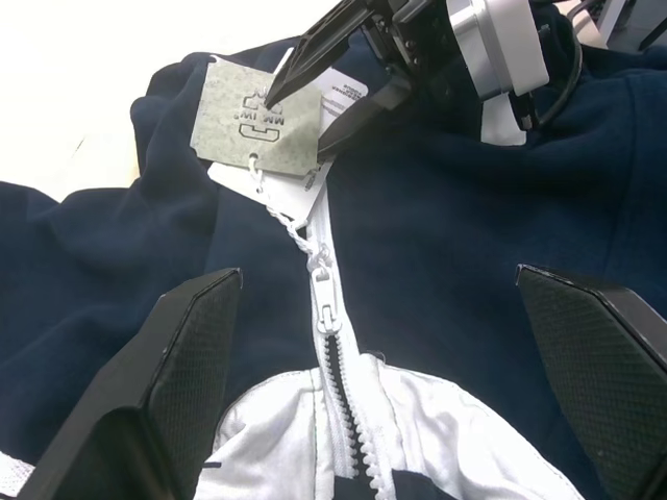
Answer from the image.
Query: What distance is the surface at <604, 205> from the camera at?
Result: 18.0 cm
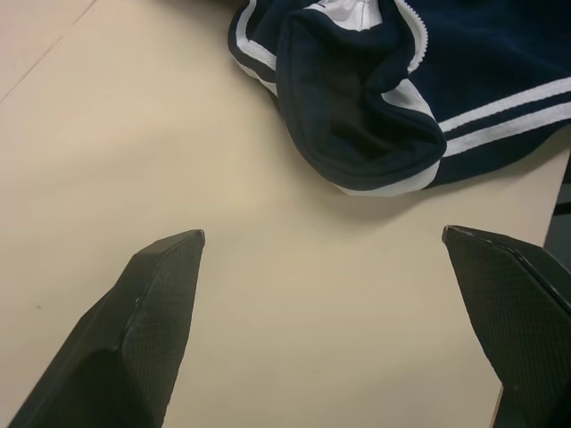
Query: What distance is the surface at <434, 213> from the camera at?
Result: 21.4 cm
